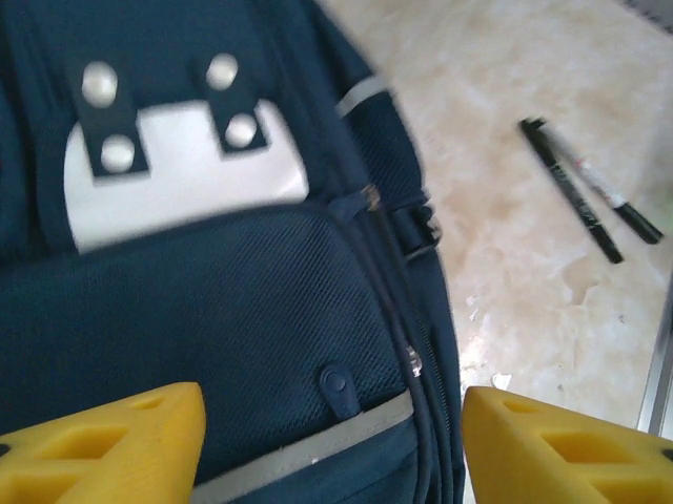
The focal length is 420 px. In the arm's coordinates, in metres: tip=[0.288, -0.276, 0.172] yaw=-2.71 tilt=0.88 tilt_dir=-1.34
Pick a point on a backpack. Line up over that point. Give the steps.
Backpack: pixel (210, 295)
Going straight down, the gripper lands at: (284, 415)
Gap right in the picture ≈ -0.034 m
Gap up in the picture ≈ 0.048 m
Picture right, in the arm's axes = (cos(yaw), sin(yaw)) = (cos(-2.71), sin(-2.71)) = (-0.908, -0.418)
Picture up, in the arm's axes = (-sin(yaw), cos(yaw)) = (0.418, -0.908)
Move = gap right · picture right + gap up · picture up = -0.034 · (-0.908, -0.418) + 0.048 · (0.418, -0.908) = (0.051, -0.029) m
New position = tip + move = (0.288, -0.276) + (0.051, -0.029) = (0.339, -0.305) m
Length of the move = √(0.051² + (-0.029)²) = 0.059 m
Lined up before the move (within 0.02 m)? 0.059 ≥ 0.02, so no
